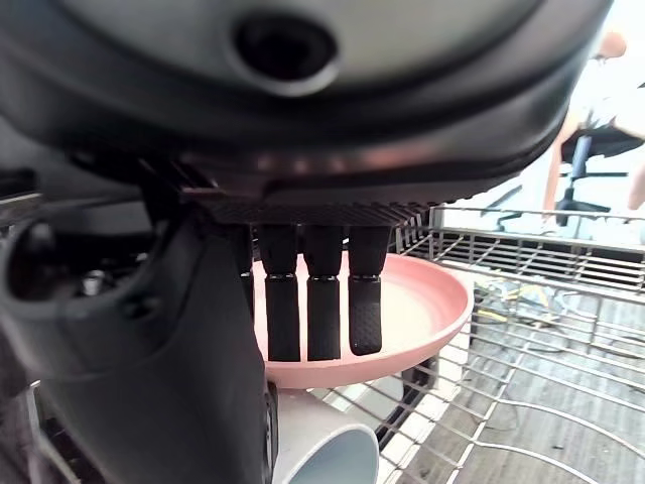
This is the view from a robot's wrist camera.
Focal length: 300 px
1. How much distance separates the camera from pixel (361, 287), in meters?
The depth is 0.158 m.
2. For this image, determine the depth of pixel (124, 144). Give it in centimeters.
Roughly 4.7 cm from the viewpoint.
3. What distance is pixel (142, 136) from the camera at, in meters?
It's about 0.051 m away.
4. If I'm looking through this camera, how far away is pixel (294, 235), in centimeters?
Estimated at 13.3 cm.
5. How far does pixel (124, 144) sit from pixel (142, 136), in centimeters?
approx 0.5 cm
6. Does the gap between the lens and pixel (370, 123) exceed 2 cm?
yes
